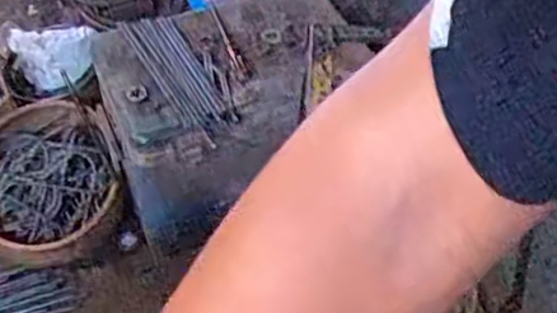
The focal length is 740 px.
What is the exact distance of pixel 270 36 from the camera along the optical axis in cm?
142.4

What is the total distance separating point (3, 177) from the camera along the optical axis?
1441 millimetres

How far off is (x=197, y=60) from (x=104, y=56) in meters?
0.187

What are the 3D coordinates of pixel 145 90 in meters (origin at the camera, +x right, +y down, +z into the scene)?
(-0.238, -0.117, 1.315)

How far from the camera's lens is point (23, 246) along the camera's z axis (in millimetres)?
1392

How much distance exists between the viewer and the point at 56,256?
55.95 inches

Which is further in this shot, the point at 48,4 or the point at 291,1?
the point at 48,4

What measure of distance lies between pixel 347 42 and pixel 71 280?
2.416ft

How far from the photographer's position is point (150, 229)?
1.462m

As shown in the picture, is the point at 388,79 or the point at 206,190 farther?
the point at 206,190

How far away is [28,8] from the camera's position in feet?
6.844

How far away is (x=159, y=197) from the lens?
1.388 meters

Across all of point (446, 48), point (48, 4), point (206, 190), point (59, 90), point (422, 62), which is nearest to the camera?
point (446, 48)

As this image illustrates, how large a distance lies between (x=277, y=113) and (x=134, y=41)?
1.033 ft

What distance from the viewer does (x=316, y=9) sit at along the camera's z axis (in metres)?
1.479

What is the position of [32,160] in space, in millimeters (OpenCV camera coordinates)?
(-489, 9, 1451)

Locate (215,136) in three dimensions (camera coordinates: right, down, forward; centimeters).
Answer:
(-11.0, -3.4, 128.9)

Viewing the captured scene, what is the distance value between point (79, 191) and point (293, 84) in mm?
467

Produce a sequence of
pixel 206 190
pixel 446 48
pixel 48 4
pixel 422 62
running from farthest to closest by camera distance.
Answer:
pixel 48 4
pixel 206 190
pixel 422 62
pixel 446 48

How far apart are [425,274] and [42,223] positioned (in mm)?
1264

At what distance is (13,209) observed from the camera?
1.414 metres

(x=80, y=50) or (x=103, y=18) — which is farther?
(x=103, y=18)

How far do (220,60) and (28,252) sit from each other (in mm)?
519
